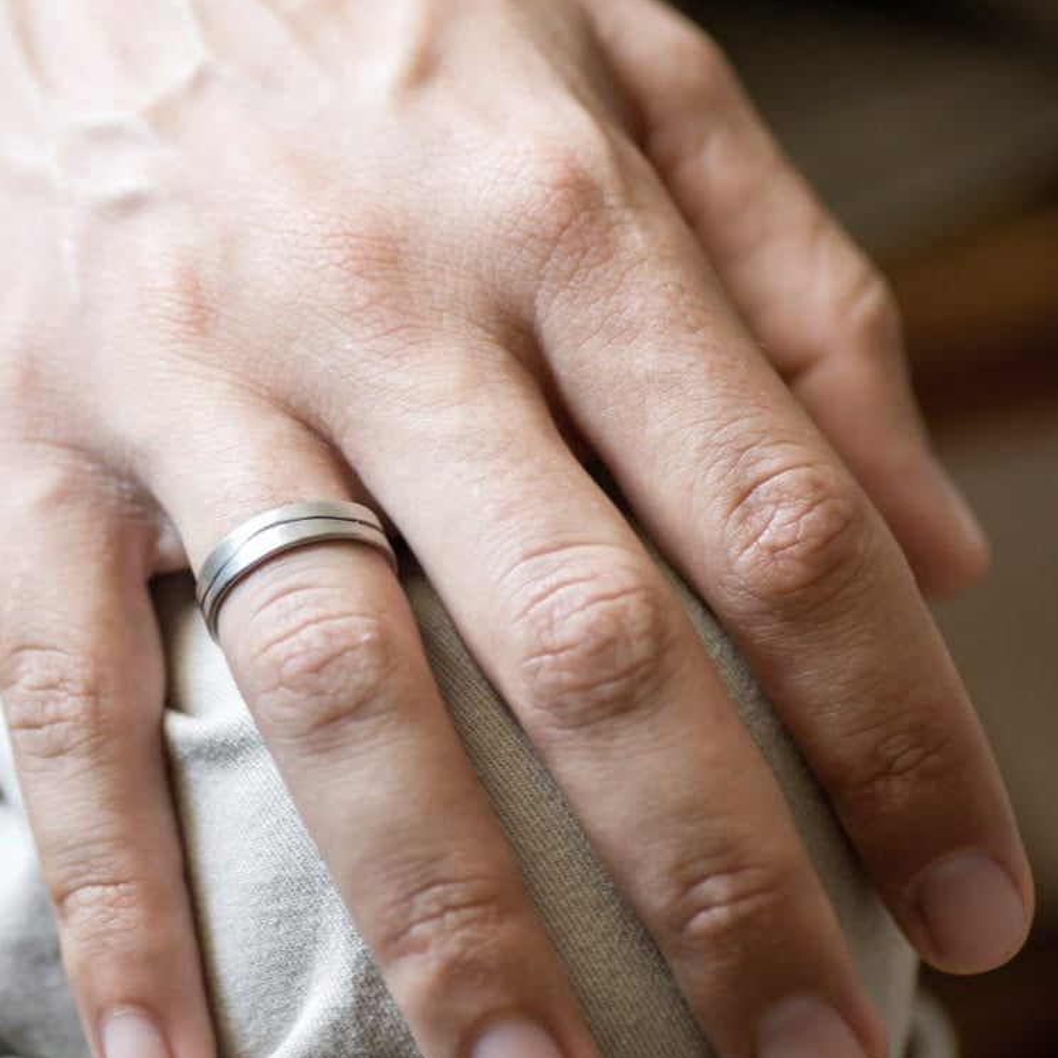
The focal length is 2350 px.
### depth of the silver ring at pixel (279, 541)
The estimated depth of the silver ring at pixel (279, 541) from the camera is 0.251 m.

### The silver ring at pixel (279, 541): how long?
The true length of the silver ring at pixel (279, 541), not its pixel size, is 0.020 m.

